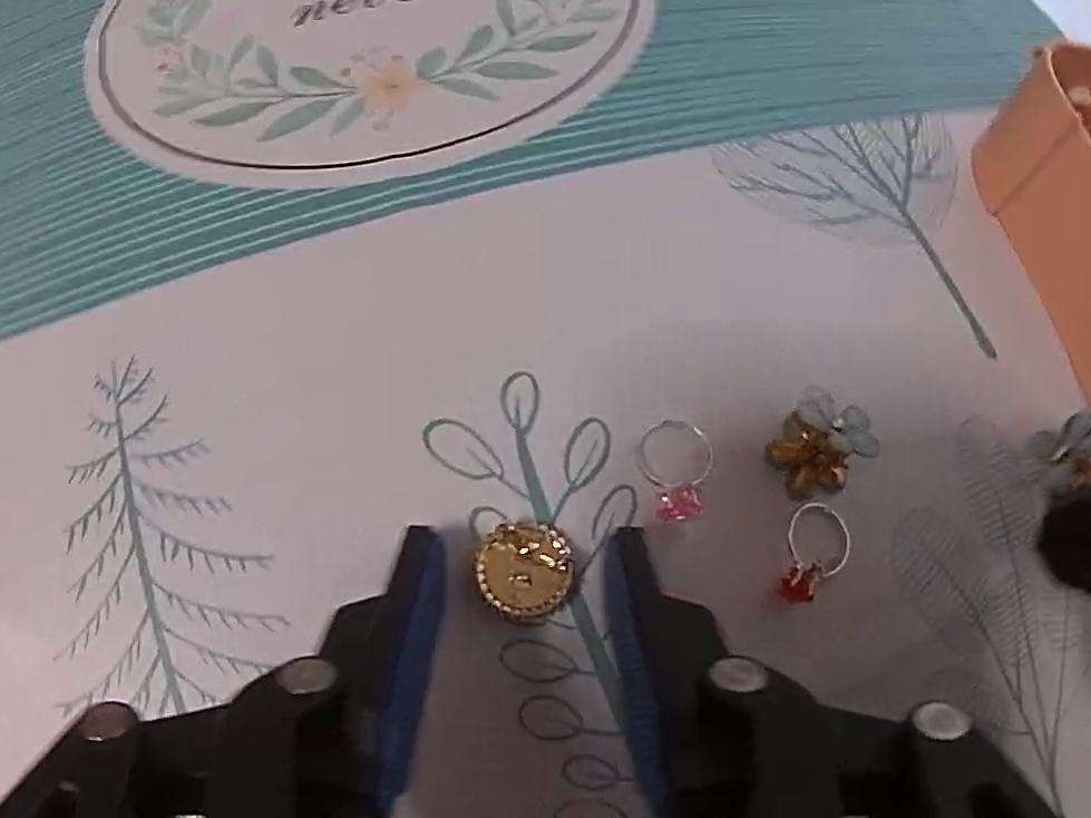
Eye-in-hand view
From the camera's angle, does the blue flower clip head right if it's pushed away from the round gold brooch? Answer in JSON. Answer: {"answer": "yes"}
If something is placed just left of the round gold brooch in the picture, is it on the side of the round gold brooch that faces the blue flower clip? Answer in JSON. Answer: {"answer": "no"}
